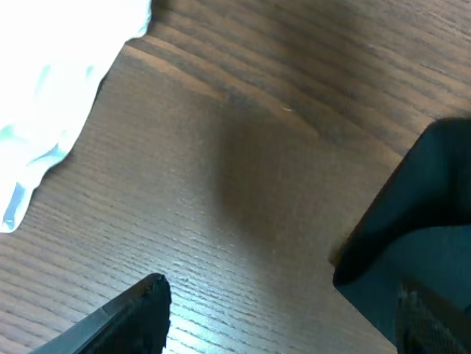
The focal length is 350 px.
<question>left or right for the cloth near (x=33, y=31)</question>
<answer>left</answer>
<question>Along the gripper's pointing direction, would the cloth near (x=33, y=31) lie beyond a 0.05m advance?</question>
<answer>yes</answer>
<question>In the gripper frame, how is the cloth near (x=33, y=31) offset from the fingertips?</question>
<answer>0.125m to the left, 0.057m up, 0.119m forward</answer>
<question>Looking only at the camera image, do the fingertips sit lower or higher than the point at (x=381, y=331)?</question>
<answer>higher</answer>
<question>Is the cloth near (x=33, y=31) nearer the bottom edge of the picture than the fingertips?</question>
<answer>no</answer>
